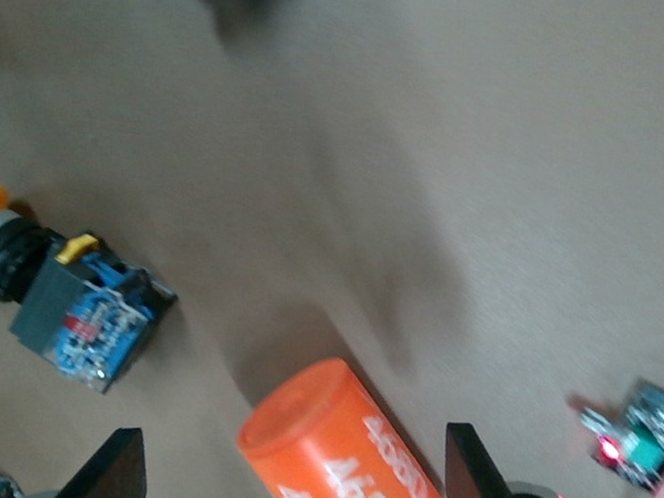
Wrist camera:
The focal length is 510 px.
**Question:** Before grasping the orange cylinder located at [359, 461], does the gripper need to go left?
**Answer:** no

